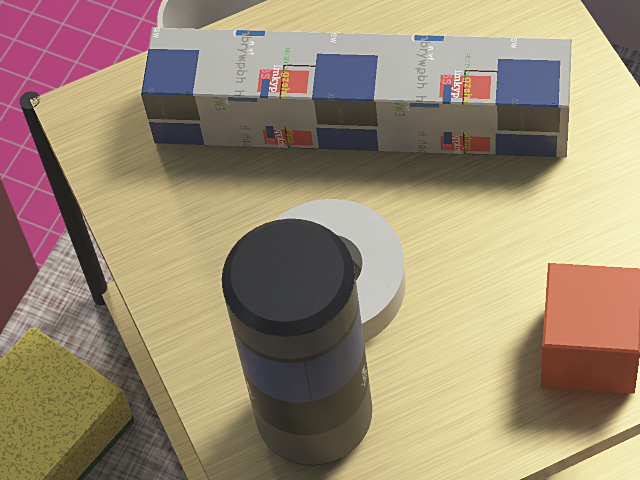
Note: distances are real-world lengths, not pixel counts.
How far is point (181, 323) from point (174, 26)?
29.1cm

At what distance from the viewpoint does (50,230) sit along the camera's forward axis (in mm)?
2221

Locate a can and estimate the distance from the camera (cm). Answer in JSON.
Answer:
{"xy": [300, 339], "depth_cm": 77.0}

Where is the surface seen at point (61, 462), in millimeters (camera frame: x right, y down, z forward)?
(-142, 122, 1080)

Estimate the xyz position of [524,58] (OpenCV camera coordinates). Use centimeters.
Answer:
(9.6, -8.5, 92.7)

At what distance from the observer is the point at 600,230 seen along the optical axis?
3.046ft

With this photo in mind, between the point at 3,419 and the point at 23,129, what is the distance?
1232 mm

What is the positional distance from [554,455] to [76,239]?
34.6cm

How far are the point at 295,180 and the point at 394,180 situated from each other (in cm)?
4.8

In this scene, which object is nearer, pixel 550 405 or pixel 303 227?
pixel 303 227

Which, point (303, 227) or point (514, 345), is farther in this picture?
point (514, 345)

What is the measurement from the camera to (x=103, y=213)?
955 millimetres

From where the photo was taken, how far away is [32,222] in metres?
2.23

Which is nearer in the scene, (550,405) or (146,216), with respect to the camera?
(550,405)

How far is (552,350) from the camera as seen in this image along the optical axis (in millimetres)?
856

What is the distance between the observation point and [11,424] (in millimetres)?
1093

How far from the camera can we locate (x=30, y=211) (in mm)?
2236

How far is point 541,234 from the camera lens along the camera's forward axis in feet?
3.05
